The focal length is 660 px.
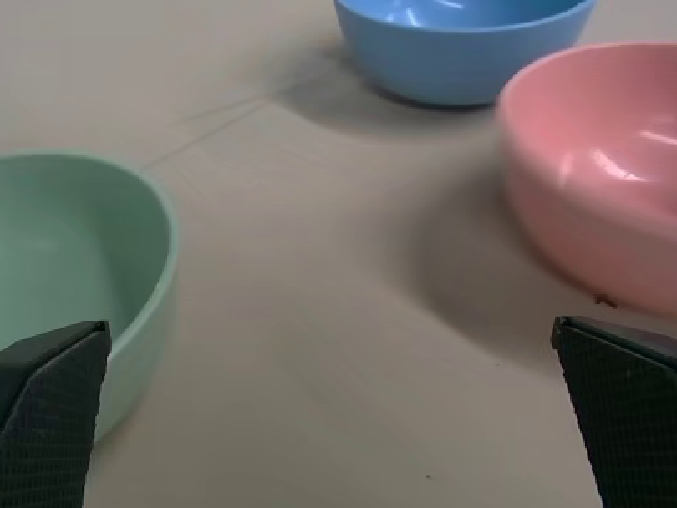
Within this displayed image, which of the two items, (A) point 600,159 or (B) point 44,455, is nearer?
(B) point 44,455

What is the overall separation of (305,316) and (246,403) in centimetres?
4.3

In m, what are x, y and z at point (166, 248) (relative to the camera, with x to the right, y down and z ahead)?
(-0.054, -0.002, 0.204)

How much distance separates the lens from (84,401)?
8.6cm

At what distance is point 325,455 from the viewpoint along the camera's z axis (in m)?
0.196

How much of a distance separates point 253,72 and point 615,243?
26.2cm

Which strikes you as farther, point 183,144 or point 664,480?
point 183,144

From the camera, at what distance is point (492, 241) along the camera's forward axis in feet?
0.880

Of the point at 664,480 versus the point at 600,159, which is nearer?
the point at 664,480

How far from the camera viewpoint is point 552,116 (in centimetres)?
28.0

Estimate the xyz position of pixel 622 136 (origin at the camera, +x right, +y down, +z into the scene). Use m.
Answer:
(0.120, -0.050, 0.293)

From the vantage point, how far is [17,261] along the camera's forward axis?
0.247m

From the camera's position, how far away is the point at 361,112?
35.8 cm

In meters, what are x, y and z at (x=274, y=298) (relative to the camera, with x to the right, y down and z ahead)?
(-0.024, 0.017, 0.250)

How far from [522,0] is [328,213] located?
18.5 centimetres

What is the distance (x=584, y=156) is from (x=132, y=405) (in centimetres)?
20.9

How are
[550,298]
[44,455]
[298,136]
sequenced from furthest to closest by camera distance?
[298,136] → [550,298] → [44,455]

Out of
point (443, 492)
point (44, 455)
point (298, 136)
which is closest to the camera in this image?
point (44, 455)

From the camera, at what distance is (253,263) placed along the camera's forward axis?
0.267 m

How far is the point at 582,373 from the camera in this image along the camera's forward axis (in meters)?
0.097

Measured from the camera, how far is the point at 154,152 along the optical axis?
13.46 inches

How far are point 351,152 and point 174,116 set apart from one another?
4.38 inches

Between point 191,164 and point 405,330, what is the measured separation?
155 mm
